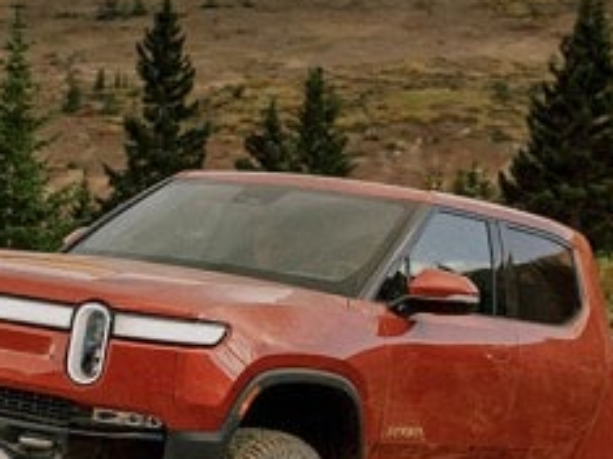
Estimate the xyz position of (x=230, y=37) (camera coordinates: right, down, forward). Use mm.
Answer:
(-3278, -8382, 68188)

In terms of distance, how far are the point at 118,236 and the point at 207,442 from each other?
196 cm

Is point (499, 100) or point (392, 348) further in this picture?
point (499, 100)

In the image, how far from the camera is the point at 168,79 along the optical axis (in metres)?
36.4

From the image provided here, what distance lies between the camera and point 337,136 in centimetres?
3937

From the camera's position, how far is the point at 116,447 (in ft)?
18.7

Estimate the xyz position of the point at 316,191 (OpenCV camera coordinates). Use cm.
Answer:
(4, -18, 745)

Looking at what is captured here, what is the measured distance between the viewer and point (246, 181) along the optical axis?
762 centimetres

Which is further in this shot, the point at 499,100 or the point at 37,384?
the point at 499,100

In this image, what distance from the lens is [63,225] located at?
30.6 metres

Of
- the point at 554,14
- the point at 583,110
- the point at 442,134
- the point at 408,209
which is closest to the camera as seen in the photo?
the point at 408,209

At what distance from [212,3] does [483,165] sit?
3082 cm

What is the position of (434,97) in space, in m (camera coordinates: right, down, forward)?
(4.31, -4.55, 54.74)

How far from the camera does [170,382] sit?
5.74 m

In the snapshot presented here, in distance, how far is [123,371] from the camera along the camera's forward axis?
5.75 meters

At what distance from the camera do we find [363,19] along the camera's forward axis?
7197 cm

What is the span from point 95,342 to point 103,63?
57.6 metres

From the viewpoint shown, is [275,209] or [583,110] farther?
[583,110]

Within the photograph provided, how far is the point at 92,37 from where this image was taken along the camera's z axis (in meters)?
67.7

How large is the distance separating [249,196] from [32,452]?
211 cm

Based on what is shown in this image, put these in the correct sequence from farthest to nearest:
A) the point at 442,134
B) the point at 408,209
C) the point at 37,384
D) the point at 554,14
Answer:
the point at 554,14
the point at 442,134
the point at 408,209
the point at 37,384

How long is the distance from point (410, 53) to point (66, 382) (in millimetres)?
60192

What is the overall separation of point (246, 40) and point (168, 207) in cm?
6057
